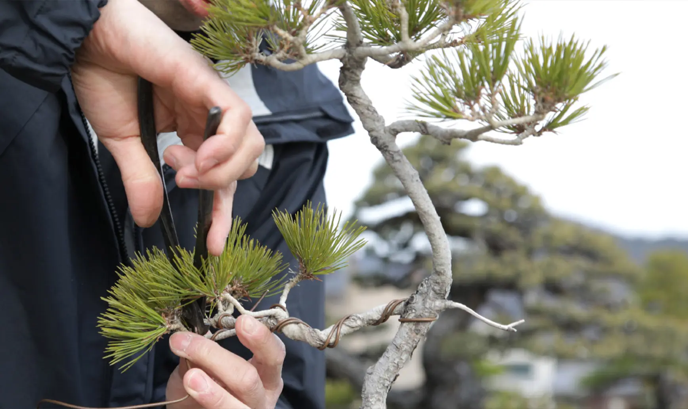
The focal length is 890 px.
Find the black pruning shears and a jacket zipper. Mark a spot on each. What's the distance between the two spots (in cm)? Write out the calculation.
Black pruning shears: pixel (165, 216), depth ≈ 45.2 cm
Jacket zipper: pixel (103, 182), depth ≈ 54.9 cm
Offset in the image plane ≈ 6.1 cm
Depth offset = 54.9 − 45.2 = 9.7 cm
Straight-line distance = √(offset in the image plane² + depth offset²) = √(6.1² + 9.7²) = 11.5 cm
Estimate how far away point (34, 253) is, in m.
0.554
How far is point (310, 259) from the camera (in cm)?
44.7
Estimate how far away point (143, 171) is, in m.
0.434
